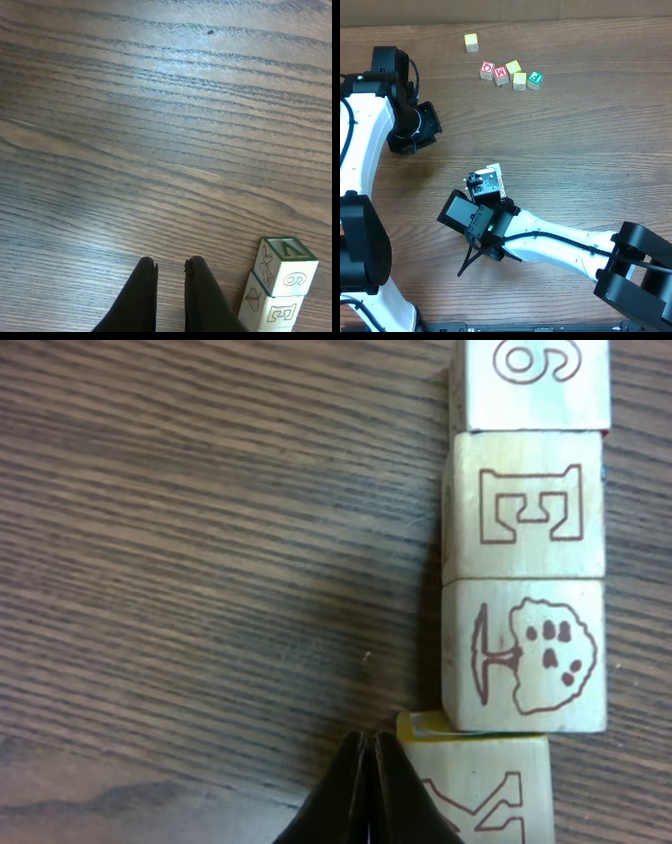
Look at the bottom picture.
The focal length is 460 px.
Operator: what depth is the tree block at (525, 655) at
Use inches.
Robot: I'd say 3.4 inches.
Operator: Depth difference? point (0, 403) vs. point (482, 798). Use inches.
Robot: I'd say 2.0 inches.
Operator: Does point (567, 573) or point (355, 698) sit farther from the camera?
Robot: The more distant is point (355, 698).
